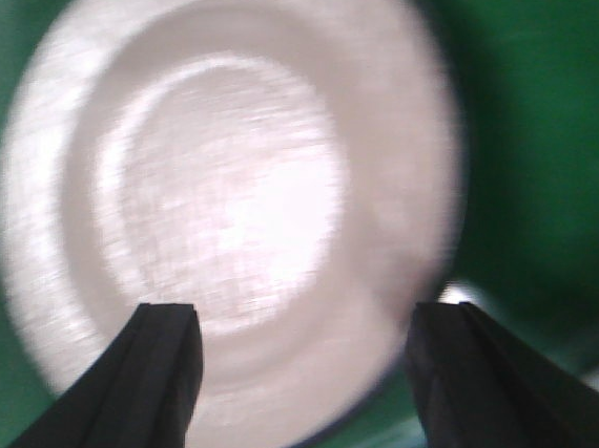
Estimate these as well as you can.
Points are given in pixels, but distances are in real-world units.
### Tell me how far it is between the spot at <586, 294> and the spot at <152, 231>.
0.183 m.

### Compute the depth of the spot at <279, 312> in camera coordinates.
0.209 m.

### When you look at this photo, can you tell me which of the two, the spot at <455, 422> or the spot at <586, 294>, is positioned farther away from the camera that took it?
The spot at <586, 294>.

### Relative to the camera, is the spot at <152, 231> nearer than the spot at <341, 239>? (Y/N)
N.

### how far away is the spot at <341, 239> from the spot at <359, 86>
0.058 m.

